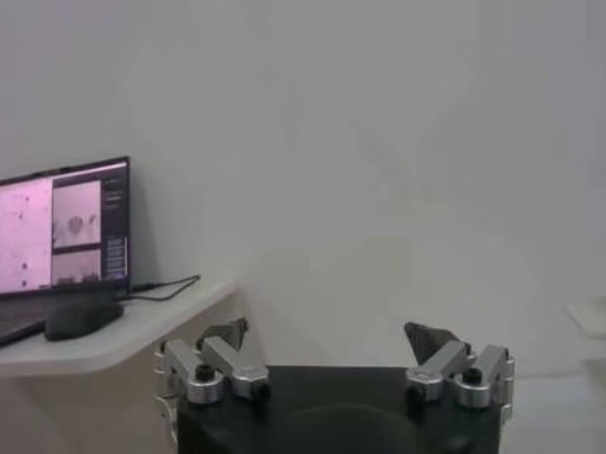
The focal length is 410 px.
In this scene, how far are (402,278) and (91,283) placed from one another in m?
0.558

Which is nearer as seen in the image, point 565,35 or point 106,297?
point 565,35

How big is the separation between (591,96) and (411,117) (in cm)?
25.6

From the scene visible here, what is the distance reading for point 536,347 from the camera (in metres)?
0.616

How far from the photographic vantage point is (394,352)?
26.47 inches

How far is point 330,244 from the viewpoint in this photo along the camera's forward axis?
0.693m

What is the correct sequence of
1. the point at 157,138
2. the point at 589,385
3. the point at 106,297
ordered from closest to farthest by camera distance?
the point at 589,385, the point at 106,297, the point at 157,138

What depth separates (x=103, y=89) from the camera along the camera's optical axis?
79.5cm

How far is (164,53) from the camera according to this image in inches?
29.73

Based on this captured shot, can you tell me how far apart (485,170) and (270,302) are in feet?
1.375

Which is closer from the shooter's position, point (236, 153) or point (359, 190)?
point (359, 190)

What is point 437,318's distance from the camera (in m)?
0.652

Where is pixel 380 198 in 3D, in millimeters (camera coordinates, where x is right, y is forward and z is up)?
(128, 666, 48)

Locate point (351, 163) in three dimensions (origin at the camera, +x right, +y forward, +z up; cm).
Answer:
(8.1, 67.6, 10.6)

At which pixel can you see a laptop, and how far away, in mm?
(38, 248), 794 mm

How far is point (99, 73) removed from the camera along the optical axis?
794mm

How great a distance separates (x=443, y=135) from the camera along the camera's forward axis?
63.5cm

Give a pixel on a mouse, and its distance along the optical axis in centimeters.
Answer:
[82,321], 49.6 centimeters

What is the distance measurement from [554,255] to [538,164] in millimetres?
140
